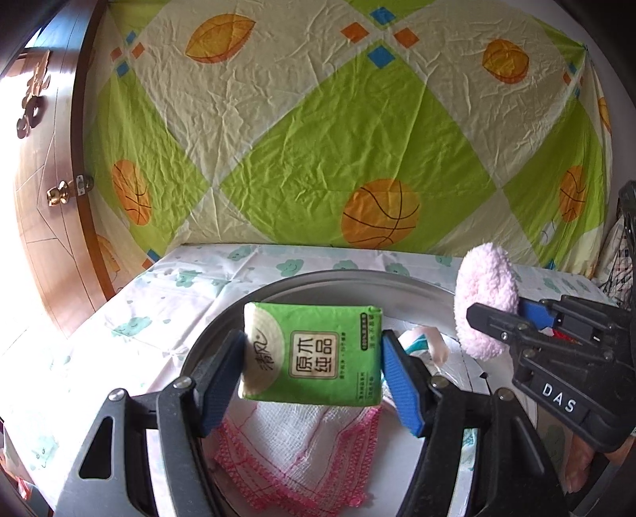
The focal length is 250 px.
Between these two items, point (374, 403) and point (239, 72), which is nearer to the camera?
point (374, 403)

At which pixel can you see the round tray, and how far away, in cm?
(338,278), 26.8 cm

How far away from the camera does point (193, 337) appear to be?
25.9cm

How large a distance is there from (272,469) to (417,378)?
109mm

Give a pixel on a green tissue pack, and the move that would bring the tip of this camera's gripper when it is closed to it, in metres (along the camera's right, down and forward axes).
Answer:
(312, 354), offset (0.001, 0.002, -0.025)

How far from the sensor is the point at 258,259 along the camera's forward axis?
44.6 centimetres

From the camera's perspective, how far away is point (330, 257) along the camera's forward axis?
0.450m

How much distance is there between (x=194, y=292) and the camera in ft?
1.136

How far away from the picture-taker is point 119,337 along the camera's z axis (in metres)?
0.241

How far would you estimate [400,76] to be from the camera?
28.5 centimetres

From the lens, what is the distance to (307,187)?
406 millimetres

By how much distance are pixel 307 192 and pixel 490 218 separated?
1.261 ft

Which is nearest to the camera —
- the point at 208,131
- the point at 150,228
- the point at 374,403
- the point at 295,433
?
the point at 374,403

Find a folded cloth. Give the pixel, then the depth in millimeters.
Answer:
(298, 449), 122 millimeters

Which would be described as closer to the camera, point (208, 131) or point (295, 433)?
point (295, 433)

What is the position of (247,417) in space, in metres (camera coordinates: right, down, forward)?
(-0.043, 0.099, 0.140)

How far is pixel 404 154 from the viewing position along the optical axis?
13.91 inches

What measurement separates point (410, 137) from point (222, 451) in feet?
1.524

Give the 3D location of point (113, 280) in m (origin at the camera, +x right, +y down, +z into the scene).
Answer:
(-0.628, 0.026, 0.583)

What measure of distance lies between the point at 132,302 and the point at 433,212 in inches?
21.69
